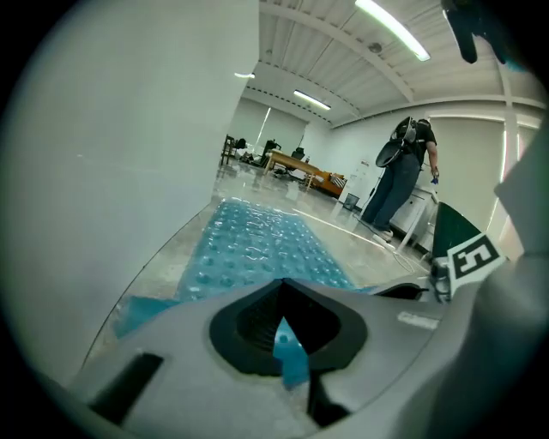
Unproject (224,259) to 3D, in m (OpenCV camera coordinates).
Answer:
(-0.113, 0.084, 0.248)

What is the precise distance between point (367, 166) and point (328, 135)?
3.08 metres

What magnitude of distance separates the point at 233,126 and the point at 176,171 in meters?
5.70

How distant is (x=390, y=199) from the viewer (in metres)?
1.32

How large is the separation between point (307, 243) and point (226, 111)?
49.0 centimetres

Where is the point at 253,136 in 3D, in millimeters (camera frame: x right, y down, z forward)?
(-1033, -3292, 4639)

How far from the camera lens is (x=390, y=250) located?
759 mm

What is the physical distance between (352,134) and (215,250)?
503.4 cm

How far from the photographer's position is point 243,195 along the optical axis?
2.249 ft

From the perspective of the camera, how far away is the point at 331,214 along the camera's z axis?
3.592 ft

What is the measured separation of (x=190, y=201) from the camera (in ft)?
0.96

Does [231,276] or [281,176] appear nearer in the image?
[231,276]

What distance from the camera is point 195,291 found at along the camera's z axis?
0.16 m

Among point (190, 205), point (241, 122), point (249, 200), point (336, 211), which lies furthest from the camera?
point (241, 122)

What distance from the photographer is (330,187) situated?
11.045 ft

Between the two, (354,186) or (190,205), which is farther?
(354,186)

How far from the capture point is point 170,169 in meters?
0.17

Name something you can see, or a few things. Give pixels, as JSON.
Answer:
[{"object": "person", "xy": [403, 180]}]
